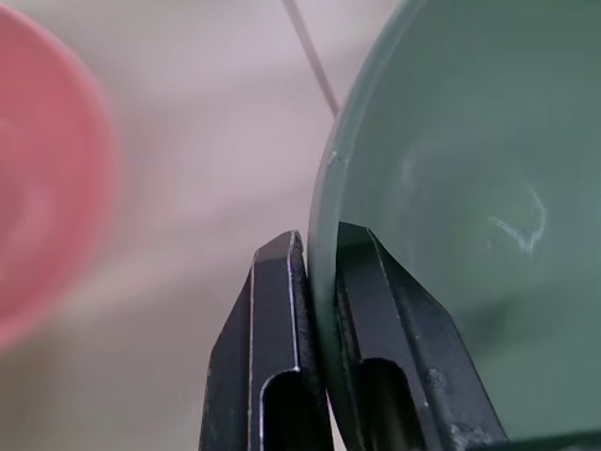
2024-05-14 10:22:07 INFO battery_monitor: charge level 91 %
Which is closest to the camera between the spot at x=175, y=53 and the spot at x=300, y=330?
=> the spot at x=300, y=330
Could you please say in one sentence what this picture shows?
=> A dark gripper is holding the rim of a green bowl, with part of a pink bowl visible on the left.
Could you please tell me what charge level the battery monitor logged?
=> The logged charge level is 91 %.
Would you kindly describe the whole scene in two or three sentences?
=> Two dark gripper jaws come up from the bottom of the view and close around the rim of a green bowl on the right. A blurry pink bowl is partly visible at the left edge. Behind them is a pale surface with a thin dark line running across it near the top.
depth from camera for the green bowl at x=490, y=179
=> about 123 mm
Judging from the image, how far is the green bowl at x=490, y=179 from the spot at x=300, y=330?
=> about 75 mm
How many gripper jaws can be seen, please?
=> Two jaws.
